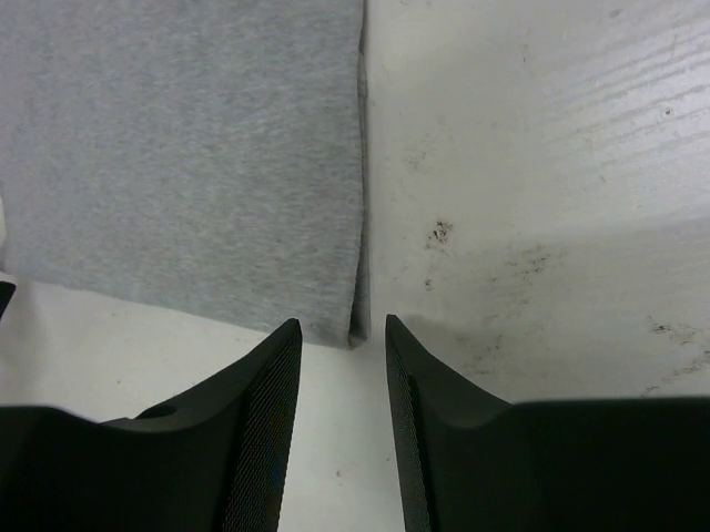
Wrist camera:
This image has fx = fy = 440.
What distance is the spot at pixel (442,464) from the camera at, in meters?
0.053
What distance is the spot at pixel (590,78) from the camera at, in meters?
0.115
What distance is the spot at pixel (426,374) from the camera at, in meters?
0.094
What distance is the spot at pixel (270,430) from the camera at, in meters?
0.099
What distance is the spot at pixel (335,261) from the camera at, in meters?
0.174
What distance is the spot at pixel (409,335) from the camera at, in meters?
0.125
